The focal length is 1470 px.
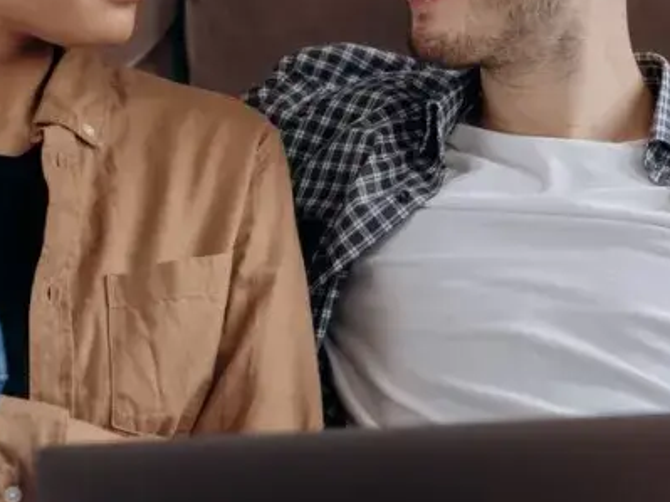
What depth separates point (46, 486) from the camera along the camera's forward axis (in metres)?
0.65

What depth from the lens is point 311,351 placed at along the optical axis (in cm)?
107

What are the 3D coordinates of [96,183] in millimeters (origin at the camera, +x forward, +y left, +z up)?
(1058, 173, 48)

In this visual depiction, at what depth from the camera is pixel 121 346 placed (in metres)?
1.02

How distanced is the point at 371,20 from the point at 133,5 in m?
0.48

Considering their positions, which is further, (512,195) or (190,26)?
(190,26)

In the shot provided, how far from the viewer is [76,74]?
1088mm

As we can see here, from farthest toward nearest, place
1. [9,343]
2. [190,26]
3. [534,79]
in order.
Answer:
[190,26], [534,79], [9,343]

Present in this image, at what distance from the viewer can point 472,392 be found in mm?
1086

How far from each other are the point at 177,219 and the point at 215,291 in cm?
6

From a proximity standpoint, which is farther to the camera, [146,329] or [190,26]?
[190,26]

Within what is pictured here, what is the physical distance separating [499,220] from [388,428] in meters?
0.51

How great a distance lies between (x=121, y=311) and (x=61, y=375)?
0.20 feet

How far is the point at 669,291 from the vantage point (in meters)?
1.12

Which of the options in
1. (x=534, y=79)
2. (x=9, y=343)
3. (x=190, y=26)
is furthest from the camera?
(x=190, y=26)

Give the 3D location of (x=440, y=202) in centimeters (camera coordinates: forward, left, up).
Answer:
(116, -8, 4)

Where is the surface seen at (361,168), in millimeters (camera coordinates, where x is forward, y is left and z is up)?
(1176, -21, 66)

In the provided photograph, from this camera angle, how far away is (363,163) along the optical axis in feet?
3.87

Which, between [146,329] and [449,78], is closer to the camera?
[146,329]

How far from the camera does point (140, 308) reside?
102 centimetres

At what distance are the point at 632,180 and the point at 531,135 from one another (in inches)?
3.7

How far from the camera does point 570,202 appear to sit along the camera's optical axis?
1147 millimetres

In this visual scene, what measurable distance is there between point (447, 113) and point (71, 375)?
0.40 metres
